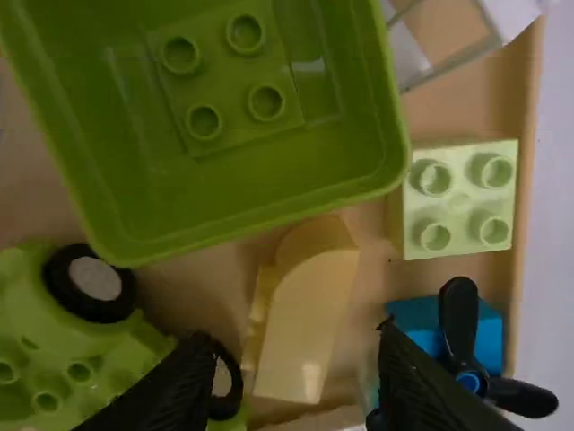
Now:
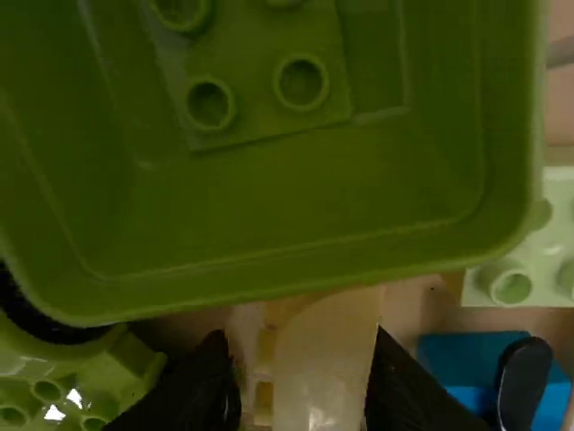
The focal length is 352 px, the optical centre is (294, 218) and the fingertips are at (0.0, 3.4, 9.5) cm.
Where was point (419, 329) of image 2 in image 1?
[383, 297]
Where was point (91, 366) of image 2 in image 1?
[115, 348]
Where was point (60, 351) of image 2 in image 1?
[95, 329]
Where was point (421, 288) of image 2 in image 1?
[381, 260]
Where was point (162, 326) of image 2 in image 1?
[169, 315]
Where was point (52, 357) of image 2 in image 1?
[88, 333]
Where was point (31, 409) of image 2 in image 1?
[64, 392]
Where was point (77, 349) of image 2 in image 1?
[107, 328]
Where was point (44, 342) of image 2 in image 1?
[83, 320]
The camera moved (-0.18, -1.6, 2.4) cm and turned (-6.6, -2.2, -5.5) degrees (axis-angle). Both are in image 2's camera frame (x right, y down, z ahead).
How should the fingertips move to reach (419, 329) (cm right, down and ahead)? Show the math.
Match in image 1: (383, 297)
Lens distortion: small
With the camera's turn undone = (383, 297) rotated by (6.6, 2.2, 5.5) degrees = (390, 265)
Disparity in y = 265 - 329 = -64 px
Pixels from centre = 265 - 218 = 47 px
Depth = (focal length * move down - pixels from centre * move ahead) / disparity = (352 * (-1.6) - 47 * 2.4) / (-64) = (-563.2 - 112.8) / (-64) = -676 / (-64) = 10.6 cm
Right of the camera = (x - centre x) * depth / focal length = (419 - 294) * 10.6 / 352 = 3.8 cm
Down from the camera = (y - centre y) * depth / focal length = (329 - 218) * 10.6 / 352 = 3.3 cm
From the fingertips = (right, down, depth) - fingertips = (3.8, 3.3, 10.6) - (0.0, 3.4, 9.5) = (3.8, -0.1, 1.1) cm
Between the fingers? maybe
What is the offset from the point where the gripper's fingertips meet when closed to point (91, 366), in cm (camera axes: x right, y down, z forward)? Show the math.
Match in image 1: (115, 348)
Lens distortion: small
With the camera's turn undone = (115, 348) rotated by (6.6, 2.2, 5.5) degrees = (128, 286)
Disparity in y = 286 - 366 = -80 px
Pixels from centre = 286 - 218 = 68 px
Depth = (focal length * move down - pixels from centre * move ahead) / disparity = (352 * (-1.6) - 68 * 2.4) / (-80) = (-563.2 - 163.2) / (-80) = -726.4 / (-80) = 9.1 cm
Right of the camera = (x - centre x) * depth / focal length = (91 - 294) * 9.1 / 352 = -5.2 cm
Down from the camera = (y - centre y) * depth / focal length = (366 - 218) * 9.1 / 352 = 3.8 cm
From the fingertips = (right, down, depth) - fingertips = (-5.2, 3.8, 9.1) - (0.0, 3.4, 9.5) = (-5.2, 0.4, -0.4) cm
Between the fingers? no
